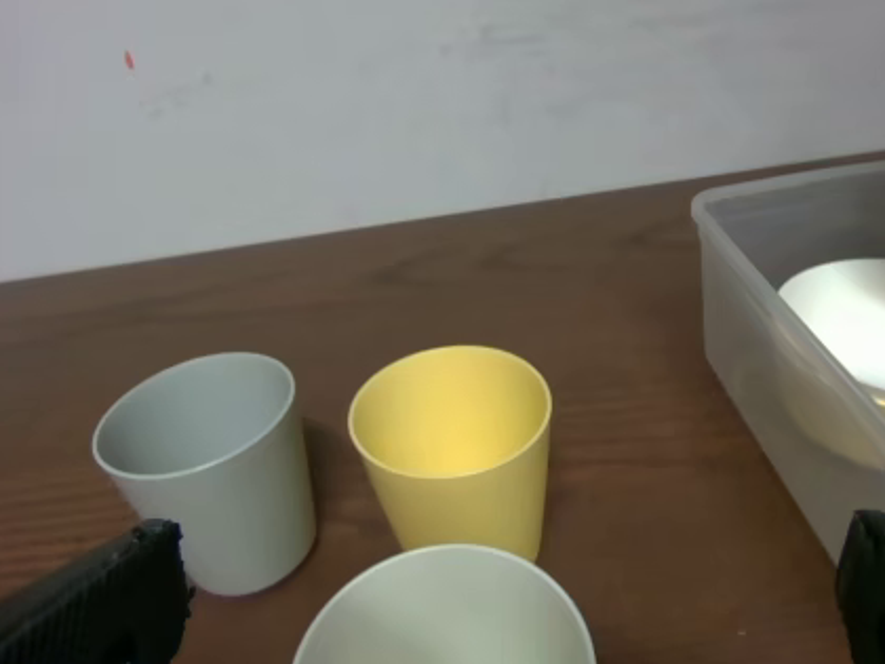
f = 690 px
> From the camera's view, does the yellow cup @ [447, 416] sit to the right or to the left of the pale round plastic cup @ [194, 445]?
right
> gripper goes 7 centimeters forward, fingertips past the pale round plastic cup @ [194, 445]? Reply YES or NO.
NO
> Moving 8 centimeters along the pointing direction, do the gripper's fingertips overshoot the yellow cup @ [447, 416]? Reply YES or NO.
NO
